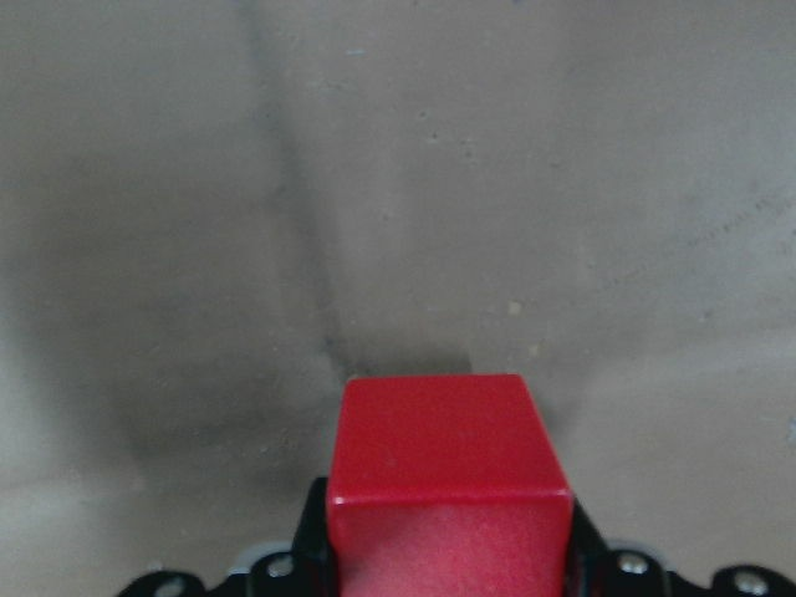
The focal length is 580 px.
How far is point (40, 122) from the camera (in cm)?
14.4
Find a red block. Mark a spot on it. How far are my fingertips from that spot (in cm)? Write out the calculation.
Where the fingertips would meet: at (446, 507), depth ≈ 16.0 cm
Red block: at (449, 498), depth ≈ 11.5 cm
Forward = object depth - fingertip depth = 11.5 - 16.0 = -4.5 cm
Right of the fingertips ≈ -0.3 cm
Down from the fingertips ≈ -1.8 cm
Straight-line distance = sqrt(forward^2 + right^2 + down^2) = sqrt((-4.5)^2 + (-0.3)^2 + (-1.8)^2) = 4.9 cm
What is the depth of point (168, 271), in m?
0.157
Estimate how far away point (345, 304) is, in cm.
16.3
